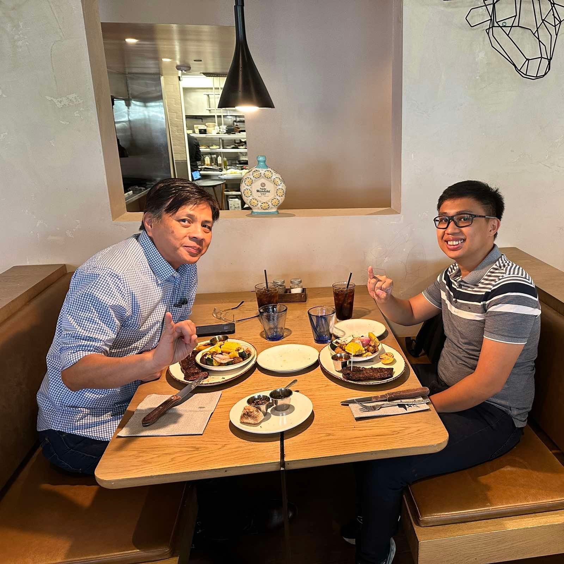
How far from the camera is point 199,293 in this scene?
2.12 metres

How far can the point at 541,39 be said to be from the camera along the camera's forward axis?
190 centimetres

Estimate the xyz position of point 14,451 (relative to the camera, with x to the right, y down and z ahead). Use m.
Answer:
(-0.83, 0.53, 1.33)

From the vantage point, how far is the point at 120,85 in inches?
234

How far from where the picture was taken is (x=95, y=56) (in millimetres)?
1859

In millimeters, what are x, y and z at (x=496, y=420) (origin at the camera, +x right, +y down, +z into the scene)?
(661, 426, 1313)

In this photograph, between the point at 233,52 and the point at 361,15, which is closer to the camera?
the point at 361,15

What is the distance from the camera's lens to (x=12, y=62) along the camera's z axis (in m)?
1.78

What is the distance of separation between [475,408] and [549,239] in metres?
1.24

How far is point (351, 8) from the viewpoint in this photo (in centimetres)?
340

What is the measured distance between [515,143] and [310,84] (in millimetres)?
2053

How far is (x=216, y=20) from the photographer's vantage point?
309 cm

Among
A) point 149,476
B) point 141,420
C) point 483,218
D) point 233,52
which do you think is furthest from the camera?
point 233,52

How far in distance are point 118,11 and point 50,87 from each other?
1664 mm

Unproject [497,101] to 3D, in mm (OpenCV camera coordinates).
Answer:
(991, -830, 1960)

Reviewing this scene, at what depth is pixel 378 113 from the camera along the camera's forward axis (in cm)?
371

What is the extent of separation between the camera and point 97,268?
1.19 m

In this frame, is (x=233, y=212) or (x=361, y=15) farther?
(x=361, y=15)

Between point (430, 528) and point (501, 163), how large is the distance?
1647 millimetres

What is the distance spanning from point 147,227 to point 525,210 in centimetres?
180

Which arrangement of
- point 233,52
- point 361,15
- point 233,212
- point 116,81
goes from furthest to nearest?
point 116,81 → point 233,52 → point 361,15 → point 233,212

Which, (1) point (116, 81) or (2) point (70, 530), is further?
(1) point (116, 81)

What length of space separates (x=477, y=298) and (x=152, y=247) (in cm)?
103
